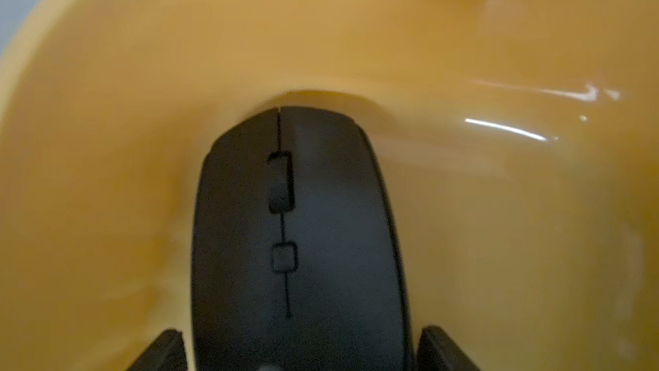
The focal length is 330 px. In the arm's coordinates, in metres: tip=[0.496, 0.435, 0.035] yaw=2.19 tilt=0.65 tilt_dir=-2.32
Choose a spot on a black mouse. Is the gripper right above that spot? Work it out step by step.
Black mouse: at (297, 263)
Going straight down, the gripper lands at: (302, 346)
Offset right in the picture ≈ 0.002 m
Offset up in the picture ≈ 0.024 m
Picture right, in the arm's axes = (cos(yaw), sin(yaw)) = (cos(2.19), sin(2.19)) = (-0.580, 0.814)
Picture up, in the arm's axes = (-sin(yaw), cos(yaw)) = (-0.814, -0.580)
Move = offset right · picture right + offset up · picture up = 0.002 · (-0.580, 0.814) + 0.024 · (-0.814, -0.580) = (-0.021, -0.012) m
Target = tip + move = (0.496, 0.435) + (-0.021, -0.012) = (0.475, 0.423) m
Length of the move = √((-0.021)² + (-0.012)²) = 0.024 m
Lined up (within 0.02 m)? 0.024 ≥ 0.02, so no
